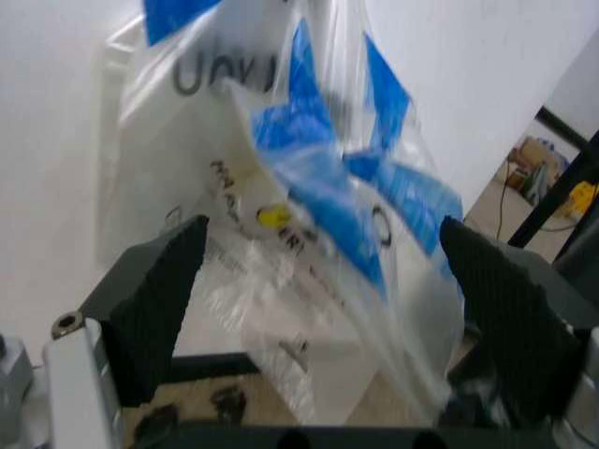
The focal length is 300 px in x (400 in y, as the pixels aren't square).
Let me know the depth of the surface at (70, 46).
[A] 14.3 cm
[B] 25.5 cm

B

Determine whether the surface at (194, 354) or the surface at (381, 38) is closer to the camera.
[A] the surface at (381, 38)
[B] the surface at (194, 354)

A

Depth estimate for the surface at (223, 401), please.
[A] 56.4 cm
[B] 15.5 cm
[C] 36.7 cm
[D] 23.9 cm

A

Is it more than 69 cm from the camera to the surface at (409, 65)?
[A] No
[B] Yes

A

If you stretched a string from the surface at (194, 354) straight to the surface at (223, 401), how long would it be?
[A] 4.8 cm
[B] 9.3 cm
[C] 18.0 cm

B

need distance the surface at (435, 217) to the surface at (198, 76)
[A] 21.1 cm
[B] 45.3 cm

A

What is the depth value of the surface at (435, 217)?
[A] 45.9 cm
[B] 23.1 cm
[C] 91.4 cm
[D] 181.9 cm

B

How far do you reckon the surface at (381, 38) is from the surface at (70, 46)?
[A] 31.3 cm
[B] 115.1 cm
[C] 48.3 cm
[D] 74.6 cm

A

